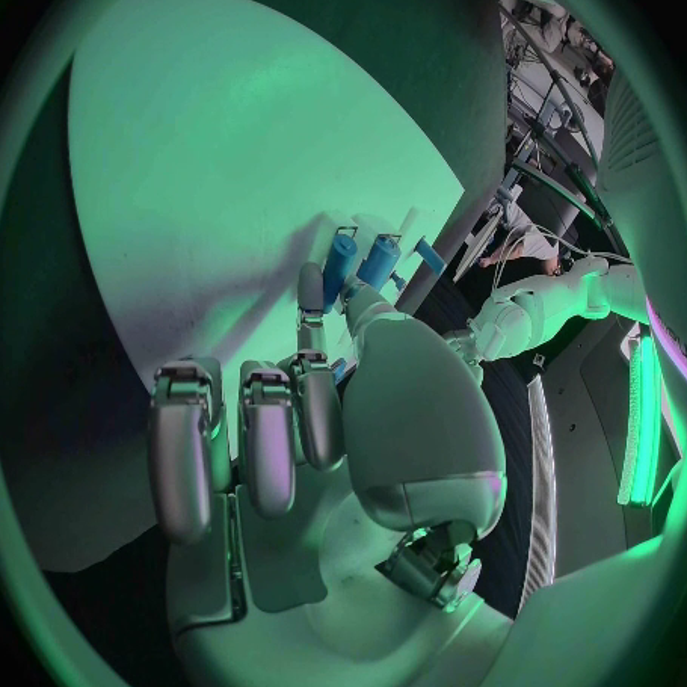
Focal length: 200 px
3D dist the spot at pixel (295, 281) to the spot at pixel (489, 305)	390 mm
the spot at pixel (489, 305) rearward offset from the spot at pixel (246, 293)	238 mm
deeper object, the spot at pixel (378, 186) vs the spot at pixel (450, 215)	the spot at pixel (450, 215)
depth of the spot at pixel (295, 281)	133 mm
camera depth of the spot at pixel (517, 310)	301 mm
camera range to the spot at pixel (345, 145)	87 mm
